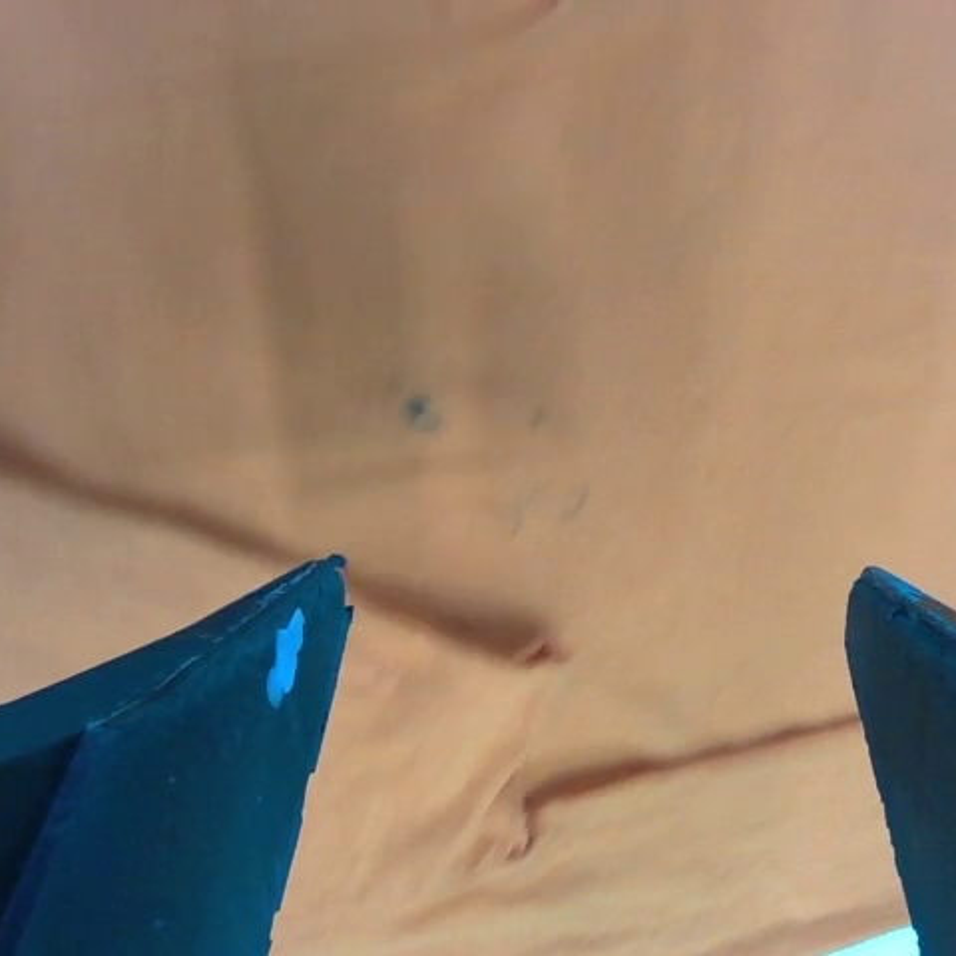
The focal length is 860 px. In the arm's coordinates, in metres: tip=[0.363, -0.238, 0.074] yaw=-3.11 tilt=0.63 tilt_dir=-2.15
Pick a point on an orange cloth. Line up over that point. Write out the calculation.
Orange cloth: at (628, 309)
Where the gripper would land: (494, 480)
Error right in the picture ~ 0.032 m
Error up in the picture ~ 0.037 m
Picture right, in the arm's axes = (cos(yaw), sin(yaw)) = (cos(-3.11), sin(-3.11)) = (-1.000, -0.032)
Picture up, in the arm's axes = (-sin(yaw), cos(yaw)) = (0.032, -1.000)
Move = error right * picture right + error up * picture up = 0.032 * (-1.000, -0.032) + 0.037 * (0.032, -1.000) = (-0.031, -0.038) m
Goal = tip + move = (0.363, -0.238) + (-0.031, -0.038) = (0.332, -0.276) m
Distance to move = sqrt((-0.031)**2 + (-0.038)**2) = 0.049 m
Already lined up (within 0.02 m)? 0.049 >= 0.02, so no
